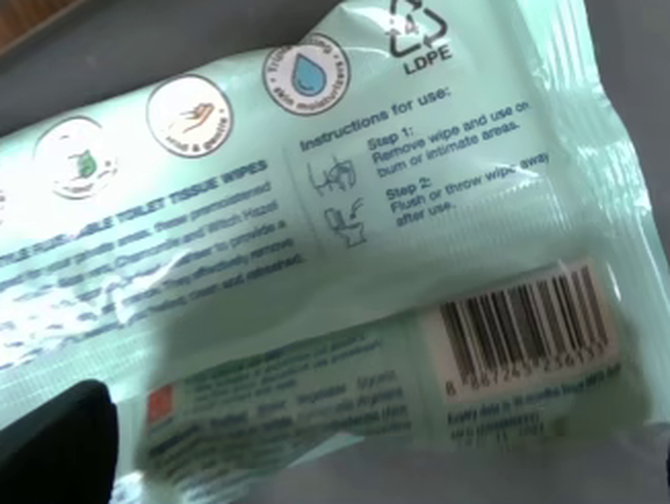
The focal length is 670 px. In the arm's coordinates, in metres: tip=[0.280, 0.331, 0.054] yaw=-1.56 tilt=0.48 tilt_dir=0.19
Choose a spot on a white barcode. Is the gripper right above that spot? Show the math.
White barcode: at (525, 334)
Spot straight below the gripper: (382, 399)
Error right in the picture ≈ 0.022 m
Error up in the picture ≈ 0.011 m
Picture right, in the arm's axes = (cos(yaw), sin(yaw)) = (cos(-1.56), sin(-1.56)) = (0.011, -1.000)
Picture up, in the arm's axes = (-sin(yaw), cos(yaw)) = (1.000, 0.011)
Move = error right * picture right + error up * picture up = 0.022 * (0.011, -1.000) + 0.011 * (1.000, 0.011) = (0.011, -0.022) m
Target = tip + move = (0.280, 0.331) + (0.011, -0.022) = (0.291, 0.309) m
Length of the move = sqrt(0.011^2 + (-0.022)^2) = 0.025 m
Lined up (within 0.02 m)? 0.025 >= 0.02, so no
